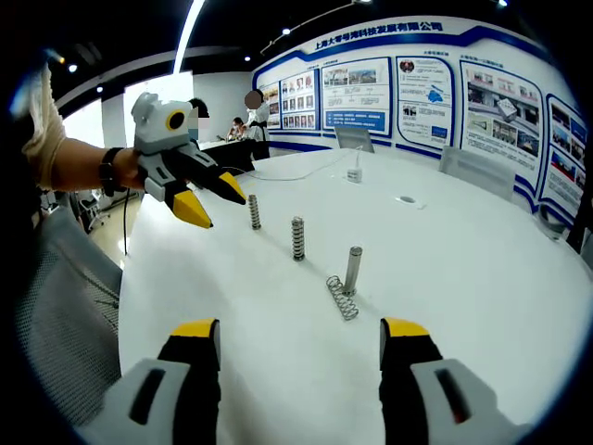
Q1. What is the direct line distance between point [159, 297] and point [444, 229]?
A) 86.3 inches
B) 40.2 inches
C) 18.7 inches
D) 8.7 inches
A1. C)

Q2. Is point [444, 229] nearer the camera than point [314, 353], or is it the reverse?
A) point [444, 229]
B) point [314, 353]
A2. B)

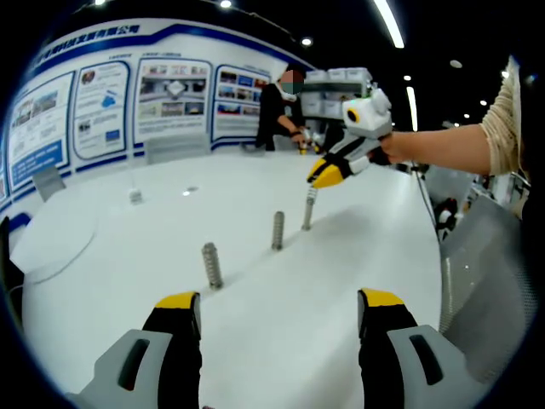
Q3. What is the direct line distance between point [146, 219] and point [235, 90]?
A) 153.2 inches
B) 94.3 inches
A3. B)

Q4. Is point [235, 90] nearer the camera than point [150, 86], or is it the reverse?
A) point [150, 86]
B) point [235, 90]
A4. A)

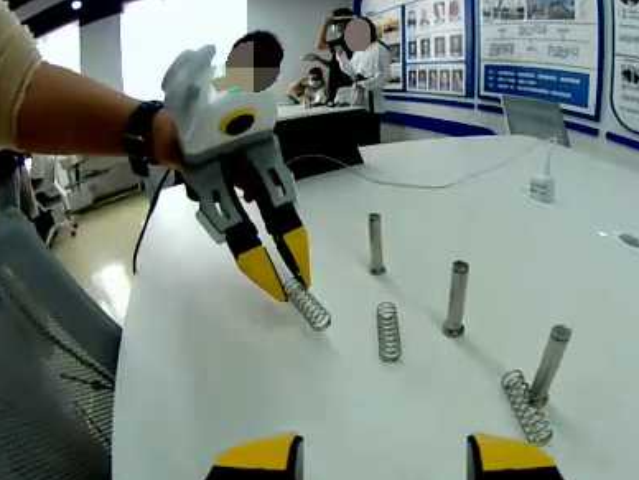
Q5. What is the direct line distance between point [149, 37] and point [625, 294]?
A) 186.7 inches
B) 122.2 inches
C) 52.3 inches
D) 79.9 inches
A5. A)

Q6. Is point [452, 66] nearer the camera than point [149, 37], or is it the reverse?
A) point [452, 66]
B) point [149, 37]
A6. A)

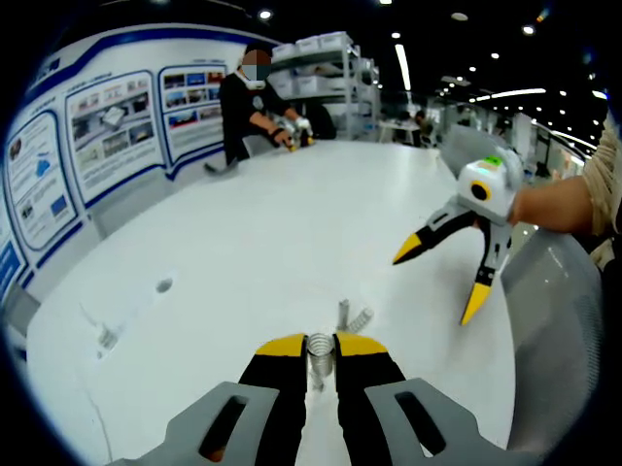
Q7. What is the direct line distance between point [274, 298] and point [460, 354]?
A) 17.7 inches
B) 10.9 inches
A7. B)

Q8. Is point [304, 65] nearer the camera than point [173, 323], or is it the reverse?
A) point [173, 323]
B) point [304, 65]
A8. A)

